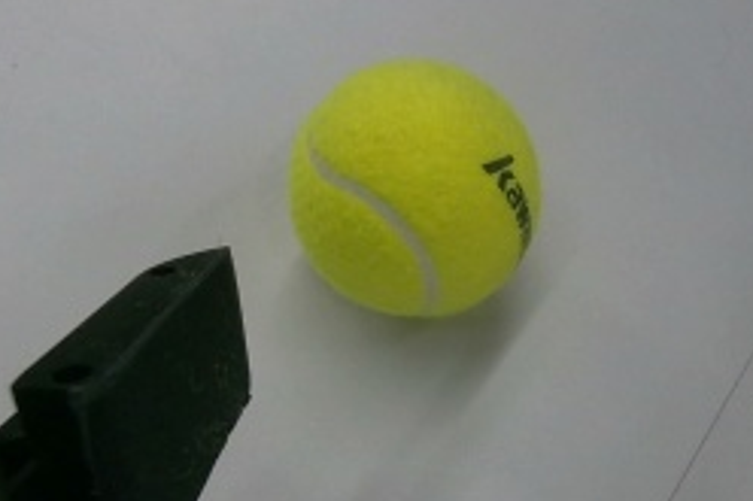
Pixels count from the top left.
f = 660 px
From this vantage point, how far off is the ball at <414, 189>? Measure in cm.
It's about 14.6 cm away.

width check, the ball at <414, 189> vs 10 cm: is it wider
No.

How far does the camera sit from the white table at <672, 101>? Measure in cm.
26.2 cm from the camera.

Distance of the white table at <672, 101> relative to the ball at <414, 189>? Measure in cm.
I'd say 16.2 cm.

